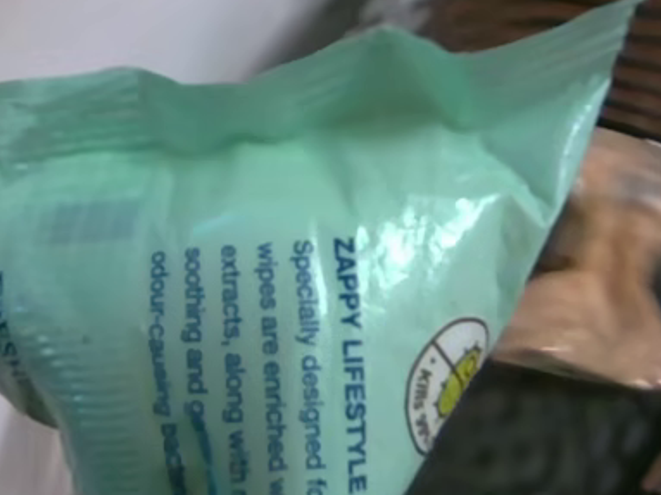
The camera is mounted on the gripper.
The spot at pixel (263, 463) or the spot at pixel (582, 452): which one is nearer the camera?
It's the spot at pixel (263, 463).
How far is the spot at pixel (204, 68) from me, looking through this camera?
It's 44 centimetres away.
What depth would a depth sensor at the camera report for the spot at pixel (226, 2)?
It's roughly 43 centimetres from the lens.
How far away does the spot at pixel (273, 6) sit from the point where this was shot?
Approximately 47 centimetres.
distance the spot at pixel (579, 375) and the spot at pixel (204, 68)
approx 36 centimetres
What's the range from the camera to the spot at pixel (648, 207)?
45 centimetres, roughly.
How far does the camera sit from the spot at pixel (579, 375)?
Around 42 centimetres.
